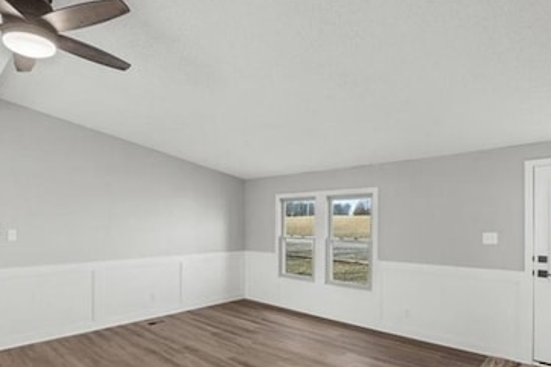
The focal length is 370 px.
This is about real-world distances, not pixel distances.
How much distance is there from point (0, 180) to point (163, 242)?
2.40 meters

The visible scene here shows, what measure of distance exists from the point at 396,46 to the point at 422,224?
9.05ft

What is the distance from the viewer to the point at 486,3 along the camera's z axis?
7.83ft

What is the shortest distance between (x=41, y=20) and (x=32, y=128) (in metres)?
2.78

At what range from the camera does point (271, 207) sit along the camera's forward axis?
6648 mm

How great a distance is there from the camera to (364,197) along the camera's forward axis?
18.3ft

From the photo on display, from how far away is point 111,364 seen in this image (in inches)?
131

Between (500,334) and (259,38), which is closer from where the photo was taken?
(259,38)

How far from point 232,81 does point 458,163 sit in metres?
2.93

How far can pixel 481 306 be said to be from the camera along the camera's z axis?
14.2 feet

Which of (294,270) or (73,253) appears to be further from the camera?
(294,270)

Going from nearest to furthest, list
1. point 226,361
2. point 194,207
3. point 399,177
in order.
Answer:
1. point 226,361
2. point 399,177
3. point 194,207

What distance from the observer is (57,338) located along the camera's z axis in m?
4.00

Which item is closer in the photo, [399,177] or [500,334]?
[500,334]

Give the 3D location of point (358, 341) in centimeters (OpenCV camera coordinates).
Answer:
(98, 197, 447)

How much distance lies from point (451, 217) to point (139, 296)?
14.1 ft

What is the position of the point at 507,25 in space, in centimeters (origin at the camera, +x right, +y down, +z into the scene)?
(134, -91, 255)

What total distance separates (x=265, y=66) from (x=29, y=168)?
3.10 m

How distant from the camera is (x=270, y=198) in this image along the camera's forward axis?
6.69 m

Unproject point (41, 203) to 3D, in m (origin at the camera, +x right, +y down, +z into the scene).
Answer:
(-2.89, 0.25, 4.16)

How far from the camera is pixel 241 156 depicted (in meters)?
5.63

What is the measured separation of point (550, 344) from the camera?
3.93 m

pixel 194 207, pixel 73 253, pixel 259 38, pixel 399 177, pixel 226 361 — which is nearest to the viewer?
pixel 259 38
